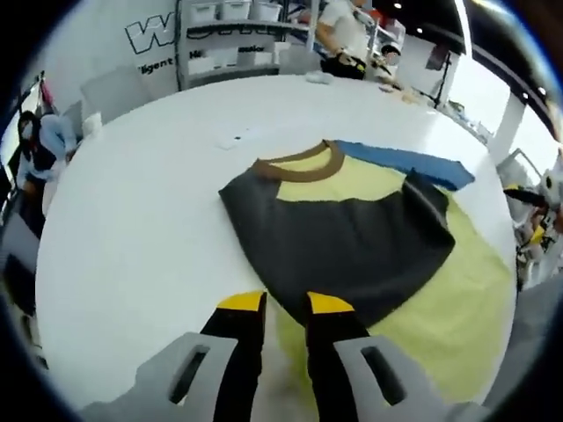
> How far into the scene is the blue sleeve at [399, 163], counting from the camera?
The blue sleeve at [399, 163] appears at a camera distance of 0.277m.
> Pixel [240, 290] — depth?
In this image, the depth of pixel [240, 290] is roughly 0.137m.
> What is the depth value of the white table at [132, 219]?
The image puts the white table at [132, 219] at a depth of 0.170m.
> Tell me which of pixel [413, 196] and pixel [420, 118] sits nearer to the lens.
Of pixel [413, 196] and pixel [420, 118], the shallower in depth is pixel [413, 196].
